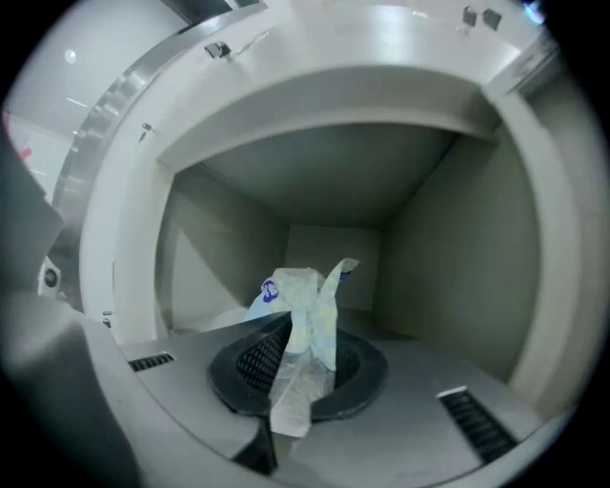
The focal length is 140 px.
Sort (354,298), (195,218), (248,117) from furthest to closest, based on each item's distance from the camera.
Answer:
(354,298) → (195,218) → (248,117)

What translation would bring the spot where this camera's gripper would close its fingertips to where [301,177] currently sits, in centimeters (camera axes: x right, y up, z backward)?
(0.5, 13.9, -7.4)

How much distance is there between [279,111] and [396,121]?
6.0 cm

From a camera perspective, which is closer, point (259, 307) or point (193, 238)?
point (259, 307)

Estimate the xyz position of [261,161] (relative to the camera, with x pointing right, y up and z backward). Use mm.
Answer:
(-48, 94, -150)

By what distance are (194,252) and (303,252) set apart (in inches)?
12.44

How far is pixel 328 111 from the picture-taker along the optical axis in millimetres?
55

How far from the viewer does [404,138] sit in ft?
0.28

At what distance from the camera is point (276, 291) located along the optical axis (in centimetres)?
13.7

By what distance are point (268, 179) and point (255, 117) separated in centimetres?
13.5

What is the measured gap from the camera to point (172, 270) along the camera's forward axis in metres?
0.15

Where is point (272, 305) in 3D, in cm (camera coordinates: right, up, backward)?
(-3.0, -6.0, -13.0)

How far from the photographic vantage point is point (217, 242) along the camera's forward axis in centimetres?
22.5

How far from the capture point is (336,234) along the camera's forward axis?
16.68 inches

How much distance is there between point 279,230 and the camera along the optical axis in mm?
421

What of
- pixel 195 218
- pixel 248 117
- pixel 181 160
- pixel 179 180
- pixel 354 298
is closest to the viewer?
pixel 248 117

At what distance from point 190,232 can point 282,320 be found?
18.0cm

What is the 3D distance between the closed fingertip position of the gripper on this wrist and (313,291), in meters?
0.02

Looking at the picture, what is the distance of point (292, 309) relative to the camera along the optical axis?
11.7 centimetres

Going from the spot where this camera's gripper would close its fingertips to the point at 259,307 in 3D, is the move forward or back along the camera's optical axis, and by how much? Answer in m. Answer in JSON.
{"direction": "forward", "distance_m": 0.026}

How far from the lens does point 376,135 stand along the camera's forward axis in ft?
0.30

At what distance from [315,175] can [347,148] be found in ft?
0.21

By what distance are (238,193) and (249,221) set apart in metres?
0.07

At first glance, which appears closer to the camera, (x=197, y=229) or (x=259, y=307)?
(x=259, y=307)

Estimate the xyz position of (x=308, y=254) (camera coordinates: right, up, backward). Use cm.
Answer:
(1.6, -3.6, -44.9)

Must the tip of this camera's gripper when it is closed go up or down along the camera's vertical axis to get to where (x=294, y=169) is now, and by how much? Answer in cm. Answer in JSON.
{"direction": "up", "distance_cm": 14.2}

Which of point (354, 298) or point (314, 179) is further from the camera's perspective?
point (354, 298)
